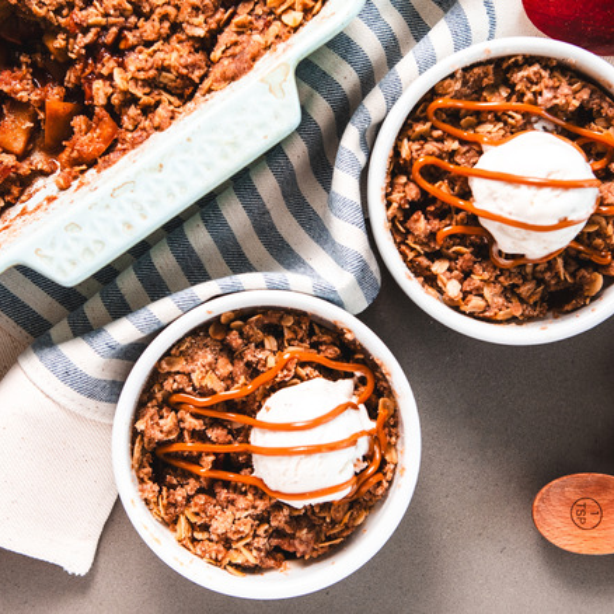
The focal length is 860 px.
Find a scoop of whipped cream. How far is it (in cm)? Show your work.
Pixel: (533, 196)
Edge pixels: (533, 257), (534, 131)
Size in the image = sqrt((534 - 533)^2 + (257 - 131)^2) = 126 px
Actual size: about 3.8 cm
Distance = focal length * actual size / size in the image = 860 * 3.8 / 126 = 25.9 cm
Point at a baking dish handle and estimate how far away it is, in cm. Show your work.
Pixel: (166, 175)
Edge pixels: (34, 268), (295, 83)
Size in the image = sqrt((295 - 34)^2 + (268 - 83)^2) = 320 px
Actual size: about 9.4 cm
Distance = focal length * actual size / size in the image = 860 * 9.4 / 320 = 25.3 cm
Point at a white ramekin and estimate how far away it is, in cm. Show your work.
Pixel: (295, 571)
Edge pixels: (149, 346), (370, 557)
Size in the image = sqrt((370 - 149)^2 + (557 - 346)^2) = 306 px
Actual size: about 9.8 cm
Distance = focal length * actual size / size in the image = 860 * 9.8 / 306 = 27.5 cm
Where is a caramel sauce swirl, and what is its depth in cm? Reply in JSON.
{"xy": [522, 180], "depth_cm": 25.6}
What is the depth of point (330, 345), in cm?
28.5
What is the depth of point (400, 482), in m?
0.281
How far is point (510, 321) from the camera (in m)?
0.284
